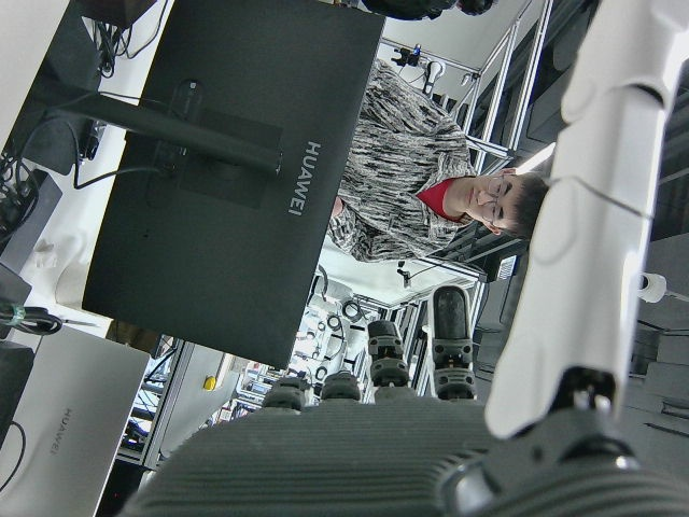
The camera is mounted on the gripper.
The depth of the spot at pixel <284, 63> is 72.3 centimeters.
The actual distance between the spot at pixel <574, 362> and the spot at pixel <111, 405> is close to 83.3 centimeters.
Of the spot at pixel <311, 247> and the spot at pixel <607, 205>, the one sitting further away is the spot at pixel <311, 247>.
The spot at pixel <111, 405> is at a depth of 78.5 centimeters.
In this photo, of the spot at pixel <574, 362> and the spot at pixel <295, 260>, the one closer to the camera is the spot at pixel <574, 362>.
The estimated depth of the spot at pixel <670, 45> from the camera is 12.7 centimeters.
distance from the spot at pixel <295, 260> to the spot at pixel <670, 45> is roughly 59.8 centimeters
